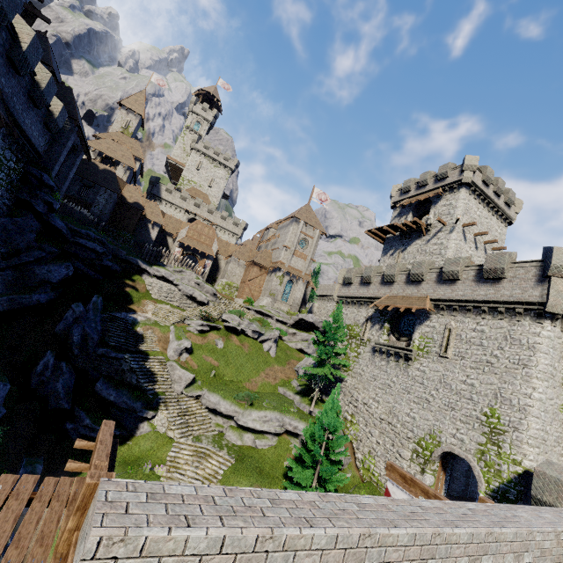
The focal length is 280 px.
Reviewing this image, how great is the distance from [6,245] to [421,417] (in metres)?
32.6

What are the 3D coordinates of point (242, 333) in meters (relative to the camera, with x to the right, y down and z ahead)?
(-4.77, 6.37, 34.28)

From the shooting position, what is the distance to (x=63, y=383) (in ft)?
65.3

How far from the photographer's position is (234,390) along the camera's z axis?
26125mm

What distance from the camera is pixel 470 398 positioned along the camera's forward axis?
18.5m

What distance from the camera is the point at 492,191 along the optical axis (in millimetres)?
33000

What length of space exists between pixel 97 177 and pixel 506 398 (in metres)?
44.5

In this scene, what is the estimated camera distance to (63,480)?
15.3 feet

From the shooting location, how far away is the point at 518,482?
49.7ft

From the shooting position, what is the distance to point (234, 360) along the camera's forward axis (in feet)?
99.5

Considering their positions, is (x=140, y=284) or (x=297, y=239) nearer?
(x=140, y=284)

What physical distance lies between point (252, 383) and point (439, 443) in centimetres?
1687

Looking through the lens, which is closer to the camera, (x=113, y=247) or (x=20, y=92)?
(x=20, y=92)

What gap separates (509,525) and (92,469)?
9.24 meters

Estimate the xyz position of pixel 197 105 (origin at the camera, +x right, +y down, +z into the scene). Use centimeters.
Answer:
(-2024, -4249, 6781)

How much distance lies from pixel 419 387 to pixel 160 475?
18.9 m

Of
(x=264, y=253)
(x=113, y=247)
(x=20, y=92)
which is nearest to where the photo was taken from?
(x=20, y=92)

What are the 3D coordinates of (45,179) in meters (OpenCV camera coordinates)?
(-17.52, -7.53, 20.88)

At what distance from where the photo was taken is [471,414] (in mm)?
18062

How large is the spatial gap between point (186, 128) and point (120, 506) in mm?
77066

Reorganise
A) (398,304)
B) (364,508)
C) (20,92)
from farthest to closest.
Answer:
(398,304)
(20,92)
(364,508)

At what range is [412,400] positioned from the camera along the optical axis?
2173 cm
